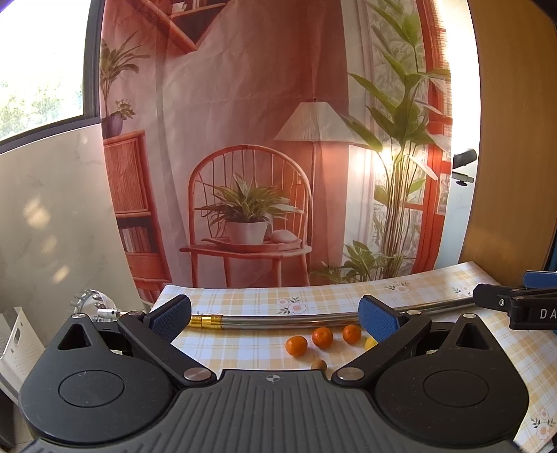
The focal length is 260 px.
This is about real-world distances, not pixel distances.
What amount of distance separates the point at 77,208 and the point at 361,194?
1.160 meters

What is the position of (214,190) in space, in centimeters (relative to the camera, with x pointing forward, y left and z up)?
(81.6, 18.9, 14.6)

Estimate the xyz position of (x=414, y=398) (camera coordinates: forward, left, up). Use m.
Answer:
(0.046, -0.033, -0.038)

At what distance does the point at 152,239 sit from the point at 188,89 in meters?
0.544

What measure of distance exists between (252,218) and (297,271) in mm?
251

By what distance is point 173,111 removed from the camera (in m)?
0.712

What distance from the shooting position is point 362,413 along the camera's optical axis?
0.149 feet

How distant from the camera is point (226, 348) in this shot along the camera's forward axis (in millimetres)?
442

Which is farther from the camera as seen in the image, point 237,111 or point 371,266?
point 371,266

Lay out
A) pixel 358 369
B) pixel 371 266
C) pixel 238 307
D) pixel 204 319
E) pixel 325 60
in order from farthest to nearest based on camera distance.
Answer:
pixel 371 266, pixel 325 60, pixel 238 307, pixel 204 319, pixel 358 369

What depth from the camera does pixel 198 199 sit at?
32.73 inches

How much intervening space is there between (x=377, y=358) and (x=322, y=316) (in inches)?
16.99

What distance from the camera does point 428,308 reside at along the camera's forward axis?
465mm

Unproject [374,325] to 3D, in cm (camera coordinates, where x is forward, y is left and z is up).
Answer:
(11.5, -4.9, -4.3)

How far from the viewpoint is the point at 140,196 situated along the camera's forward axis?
0.828 metres

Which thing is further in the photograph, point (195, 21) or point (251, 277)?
point (251, 277)

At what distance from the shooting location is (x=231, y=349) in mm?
440

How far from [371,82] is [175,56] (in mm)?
611

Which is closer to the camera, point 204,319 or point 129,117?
point 204,319

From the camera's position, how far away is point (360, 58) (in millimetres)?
616

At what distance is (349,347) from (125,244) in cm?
88.4

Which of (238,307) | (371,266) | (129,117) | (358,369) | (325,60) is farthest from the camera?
(371,266)

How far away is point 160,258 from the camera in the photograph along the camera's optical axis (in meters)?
0.921
